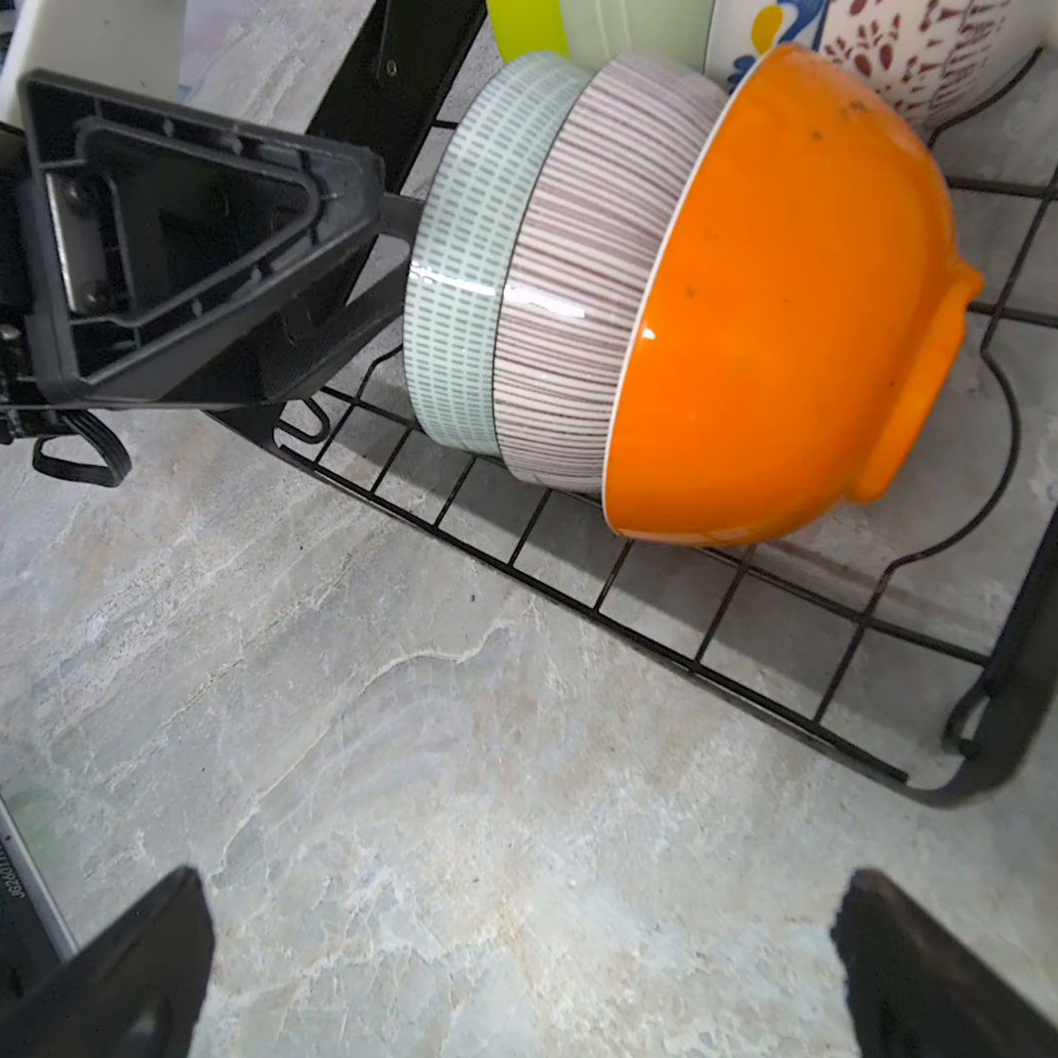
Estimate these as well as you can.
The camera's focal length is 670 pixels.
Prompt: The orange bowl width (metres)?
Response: 0.07

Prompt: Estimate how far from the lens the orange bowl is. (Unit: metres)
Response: 0.14

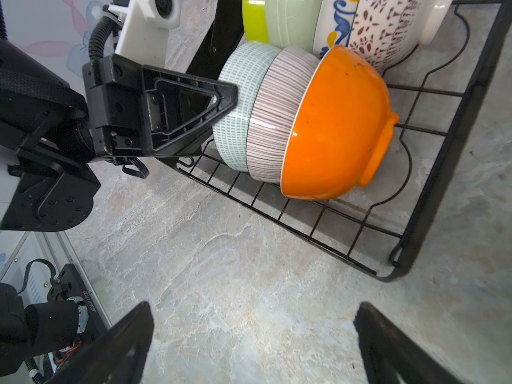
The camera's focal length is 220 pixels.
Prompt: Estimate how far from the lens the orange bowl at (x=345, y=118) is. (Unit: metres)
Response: 0.14

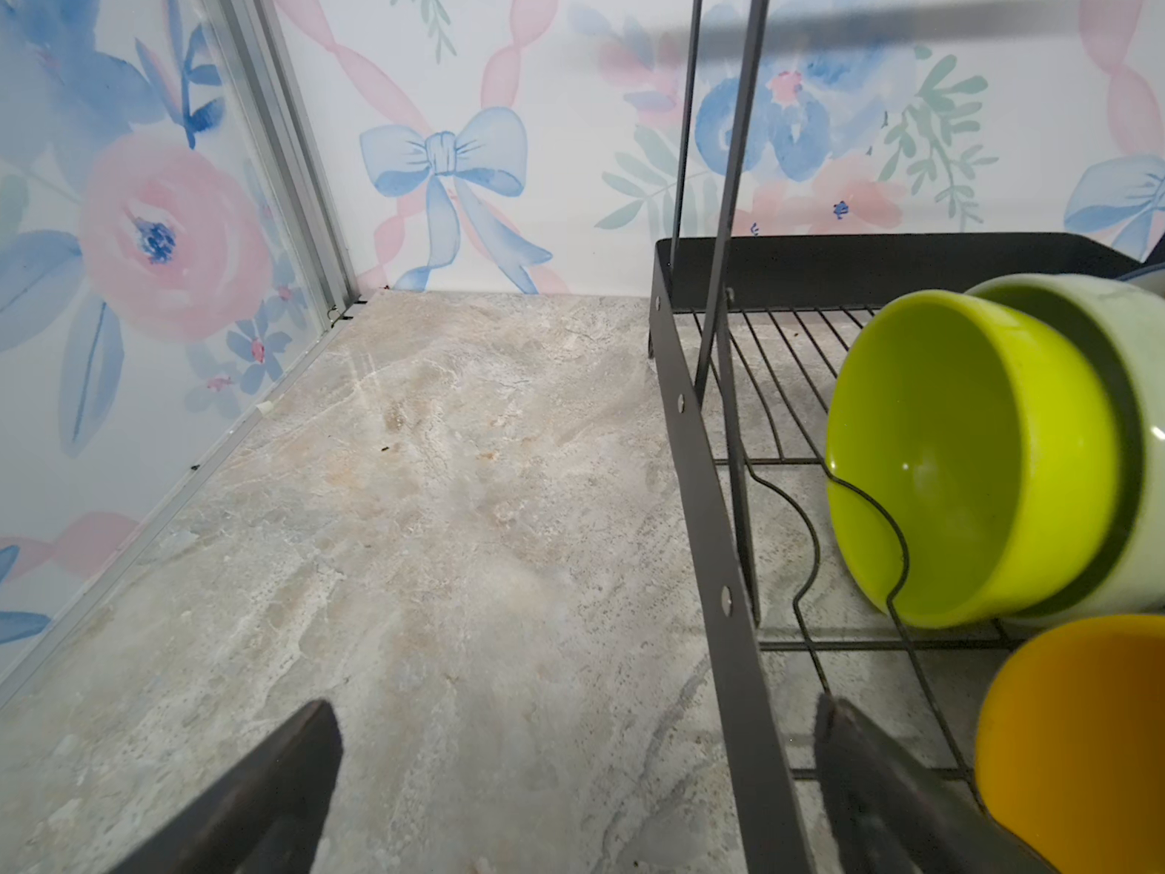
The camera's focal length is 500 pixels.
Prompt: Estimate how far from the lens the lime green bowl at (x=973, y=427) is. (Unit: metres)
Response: 0.18

